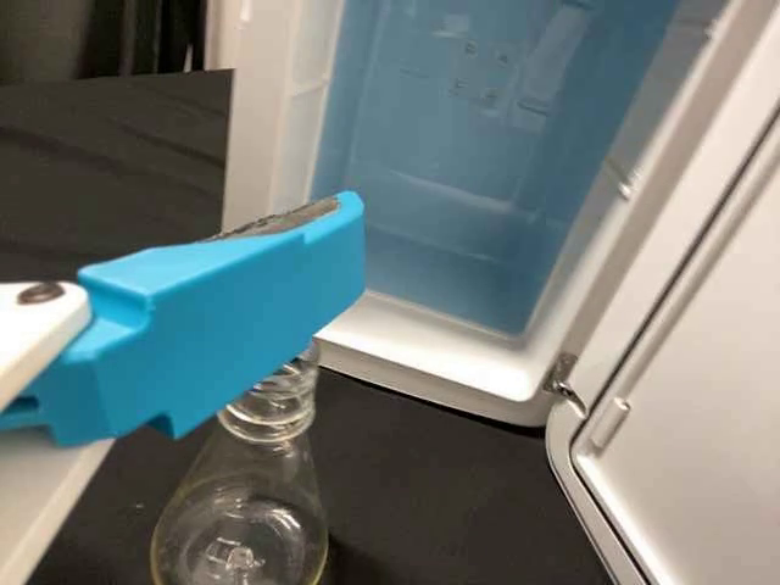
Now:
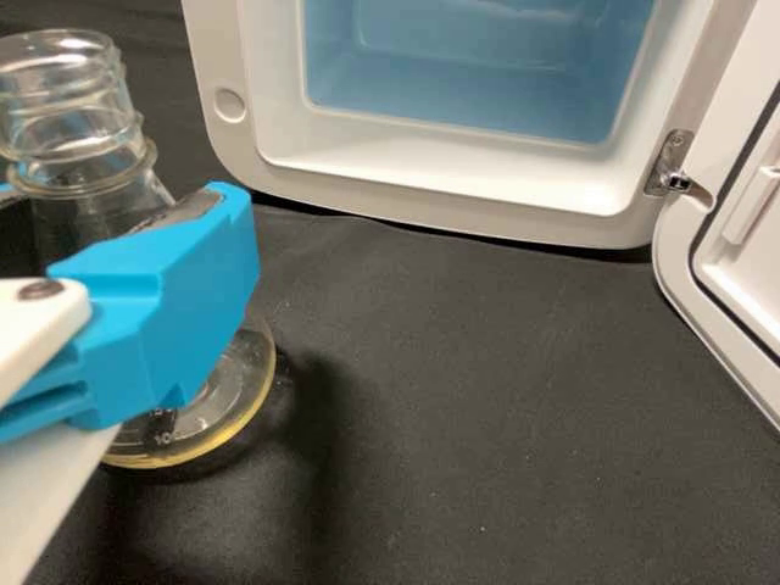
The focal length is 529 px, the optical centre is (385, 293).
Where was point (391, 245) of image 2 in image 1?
[351, 399]
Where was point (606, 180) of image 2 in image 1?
[518, 369]
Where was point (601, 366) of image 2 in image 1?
[500, 526]
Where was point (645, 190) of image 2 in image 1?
[544, 387]
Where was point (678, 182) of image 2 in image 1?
[564, 390]
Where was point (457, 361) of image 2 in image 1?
[394, 511]
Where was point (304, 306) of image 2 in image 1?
hidden
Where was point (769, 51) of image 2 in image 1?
[624, 324]
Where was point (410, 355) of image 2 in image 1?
[358, 502]
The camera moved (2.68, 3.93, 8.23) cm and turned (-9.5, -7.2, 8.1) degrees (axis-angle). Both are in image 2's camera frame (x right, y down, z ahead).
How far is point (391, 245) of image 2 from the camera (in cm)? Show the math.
Same point in image 1: (351, 399)
Lens distortion: small
With the camera's turn undone = (351, 399) rotated by (9.5, 7.2, -8.1) degrees = (426, 309)
Disparity in y = 309 − 245 = 64 px
Pixels from centre = 309 − 293 = 16 px
Depth = (focal length × move down − pixels from centre × move ahead) / disparity = (529 × 3.93 − 16 × 8.23) / 64 = (2078.97 − 131.68) / 64 = 1947.29 / 64 = 30.4 cm
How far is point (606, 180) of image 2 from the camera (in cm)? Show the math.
Same point in image 1: (518, 369)
Lens distortion: small
With the camera's turn undone = (518, 369) rotated by (9.5, 7.2, -8.1) degrees = (594, 257)
Disparity in y = 257 − 180 = 77 px
Pixels from centre = 257 − 293 = -36 px
Depth = (focal length × move down − pixels from centre × move ahead) / disparity = (529 × 3.93 − (-36) × 8.23) / 77 = (2078.97 − (-296.28)) / 77 = 2375.25 / 77 = 30.8 cm
